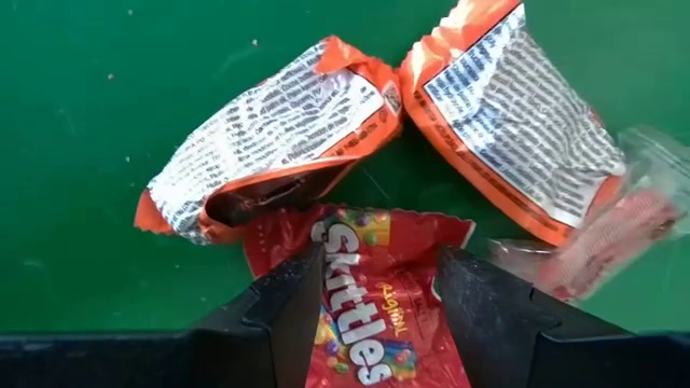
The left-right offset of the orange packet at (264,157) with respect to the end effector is 30 millimeters left.
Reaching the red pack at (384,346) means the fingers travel 1 millimeter right, 25 millimeters down and 10 millimeters back.
